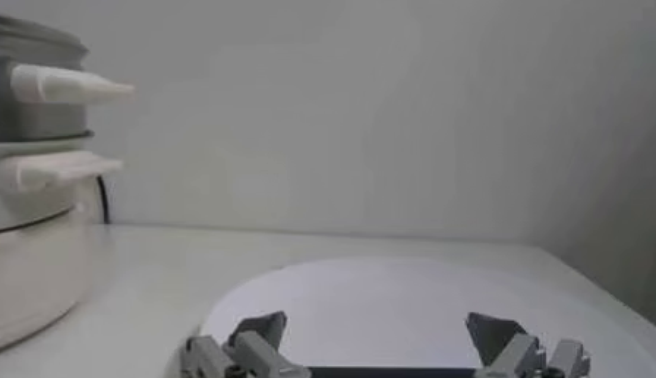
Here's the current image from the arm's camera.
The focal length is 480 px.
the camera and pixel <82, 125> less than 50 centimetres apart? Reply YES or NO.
YES
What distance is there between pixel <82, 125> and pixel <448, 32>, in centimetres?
46.8 centimetres
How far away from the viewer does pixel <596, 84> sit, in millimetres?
662 millimetres
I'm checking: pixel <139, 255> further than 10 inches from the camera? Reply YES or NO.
YES
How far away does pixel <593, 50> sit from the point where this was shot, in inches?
25.7 inches
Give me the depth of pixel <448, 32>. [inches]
25.7 inches
